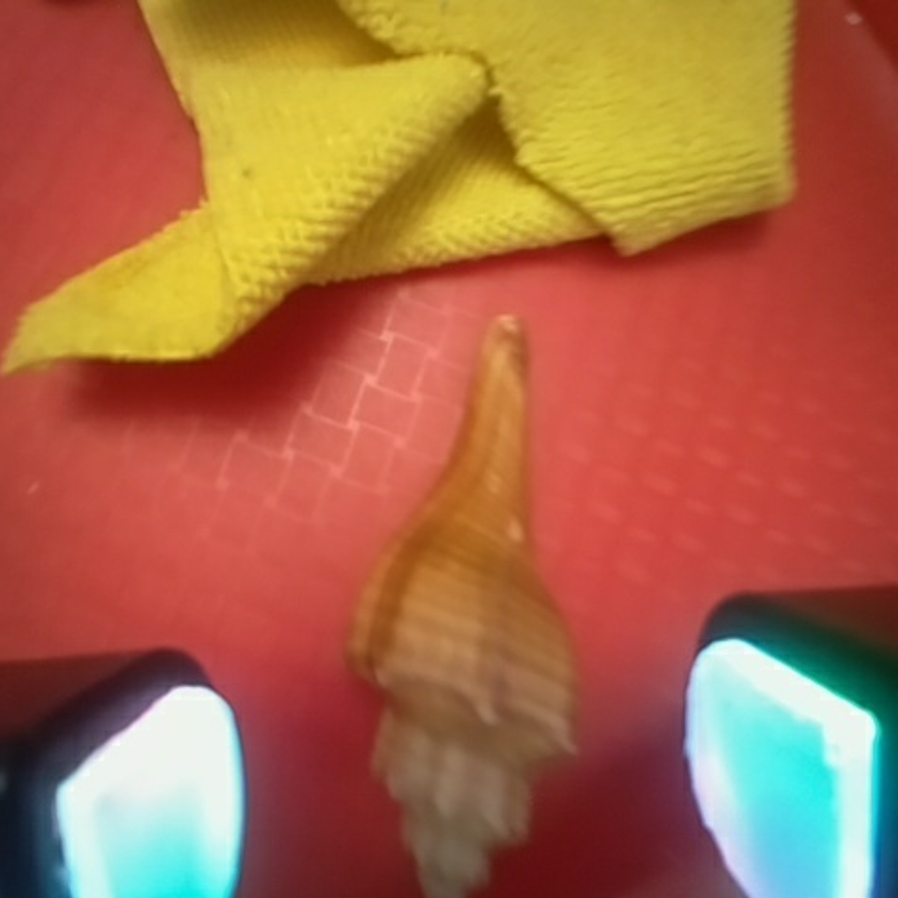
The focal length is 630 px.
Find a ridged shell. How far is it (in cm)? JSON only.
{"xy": [463, 659], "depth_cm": 7.8}
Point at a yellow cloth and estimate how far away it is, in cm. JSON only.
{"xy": [444, 132], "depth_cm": 9.3}
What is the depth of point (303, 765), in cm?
9.8
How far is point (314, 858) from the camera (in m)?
0.096
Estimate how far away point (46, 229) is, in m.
0.104
